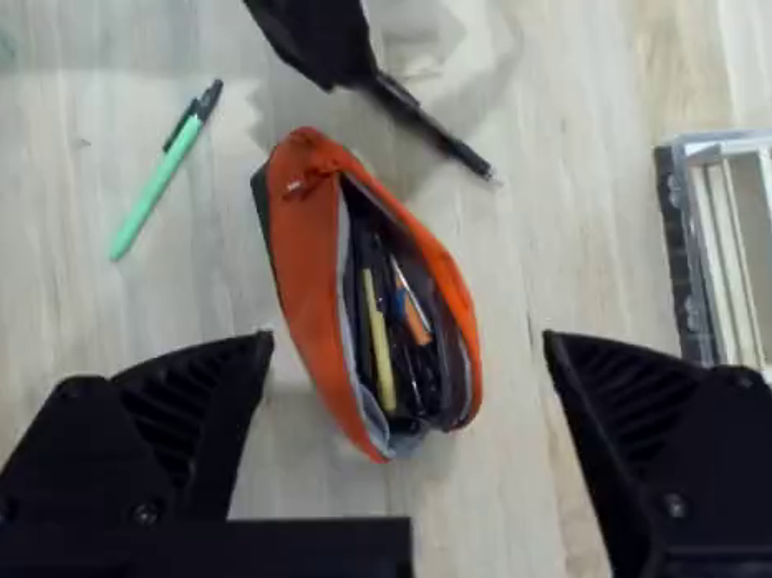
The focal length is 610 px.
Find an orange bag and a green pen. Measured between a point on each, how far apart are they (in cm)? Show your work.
Orange bag: at (313, 184), depth ≈ 37.7 cm
Green pen: at (199, 110), depth ≈ 43.4 cm
Difference in the image plane ≈ 11.0 cm
Depth difference = 43.4 − 37.7 = 5.7 cm
Distance = √(difference in the image plane² + depth difference²) = √(11.0² + 5.7²) = 12.4 cm
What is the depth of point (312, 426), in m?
0.443
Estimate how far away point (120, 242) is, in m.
0.417
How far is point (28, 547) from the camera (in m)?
0.101
